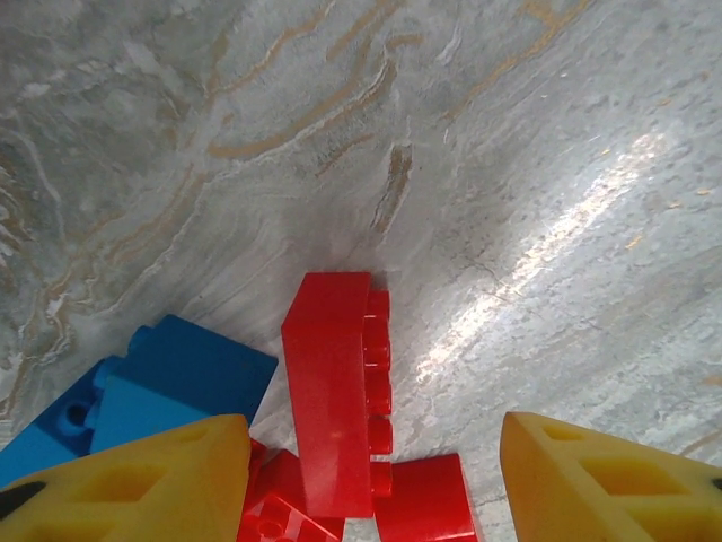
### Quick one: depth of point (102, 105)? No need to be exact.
12 centimetres.

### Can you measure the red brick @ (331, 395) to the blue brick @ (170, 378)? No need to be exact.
5 centimetres.

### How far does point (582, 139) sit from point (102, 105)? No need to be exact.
12 centimetres.

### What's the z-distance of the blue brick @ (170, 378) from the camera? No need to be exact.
12 centimetres.

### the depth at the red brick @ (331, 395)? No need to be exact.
11 centimetres.

